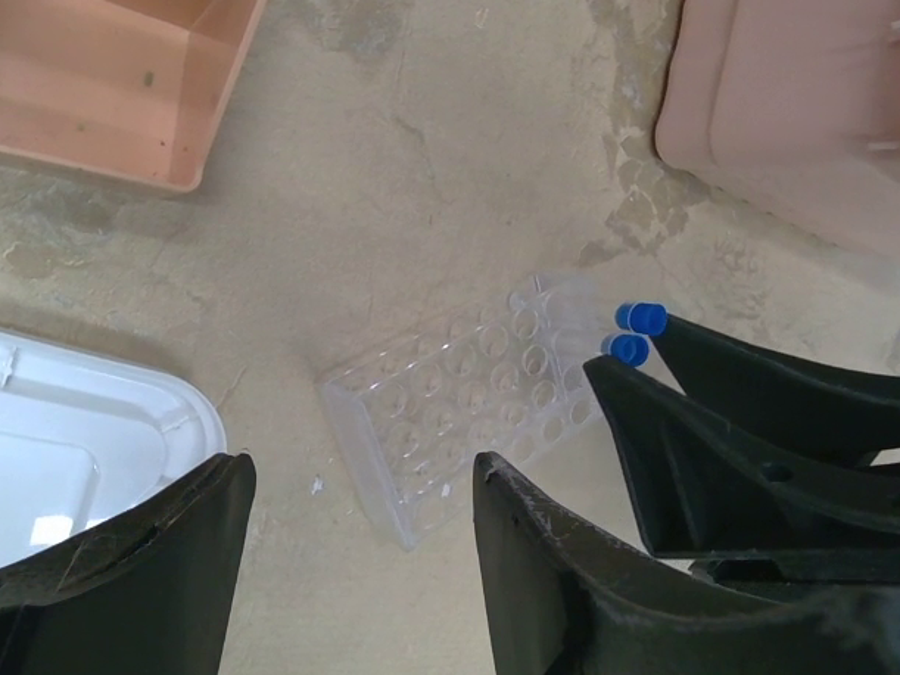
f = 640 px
* **the pink bin at pixel (835, 109) distance along gripper axis (millimetres):** 166
* **the pink bin at pixel (835, 109) horizontal side vs hand:** right
